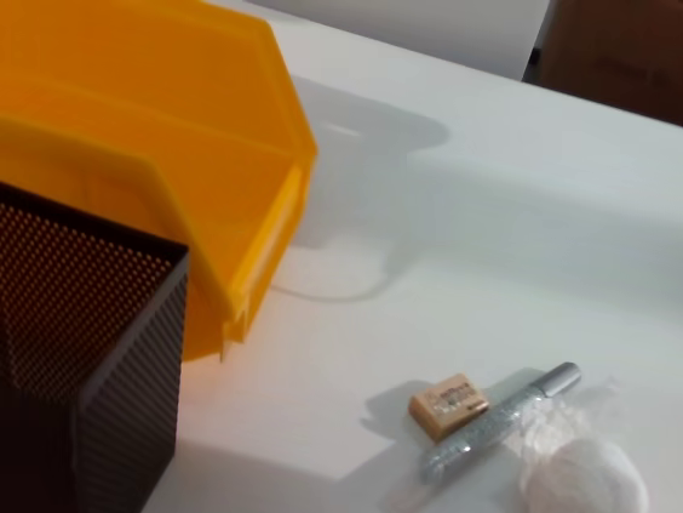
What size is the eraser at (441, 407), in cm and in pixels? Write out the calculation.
True size ~ 3.4 cm
Edge pixels: (417, 424), (474, 386)
Size in pixels = sqrt((474 - 417)**2 + (424 - 386)**2) = 69 px
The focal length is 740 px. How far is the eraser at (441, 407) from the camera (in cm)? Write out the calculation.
Depth = focal length * true size / size in pixels = 740 * 3.4 / 69 = 36.5 cm
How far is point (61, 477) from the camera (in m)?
0.204
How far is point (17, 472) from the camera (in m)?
0.207
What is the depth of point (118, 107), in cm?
38.0
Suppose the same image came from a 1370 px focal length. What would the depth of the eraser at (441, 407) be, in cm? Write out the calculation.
Depth = focal length * true size / size in pixels = 1370 * 3.4 / 69 = 67.5 cm
